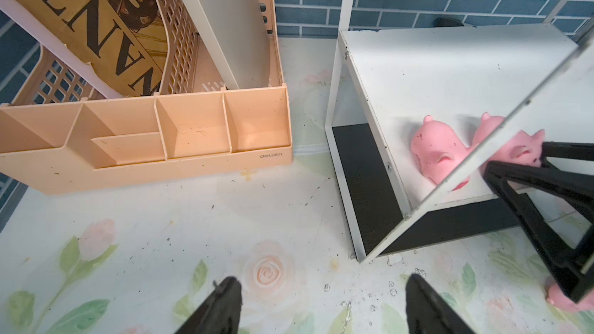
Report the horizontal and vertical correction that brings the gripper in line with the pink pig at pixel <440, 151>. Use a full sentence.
Aiming the tool tip at the pink pig at pixel <440, 151> without moving forward requires 0.078 metres right and 0.013 metres up.

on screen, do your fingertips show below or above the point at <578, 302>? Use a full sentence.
The fingertips appear above the point at <578, 302> in the image.

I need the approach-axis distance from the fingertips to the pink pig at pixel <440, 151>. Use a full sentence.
The forward offset of the pink pig at pixel <440, 151> from the gripper's fingertips along the gripper's pointing direction is 0.075 metres.

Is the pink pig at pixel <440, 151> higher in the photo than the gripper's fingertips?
Yes.

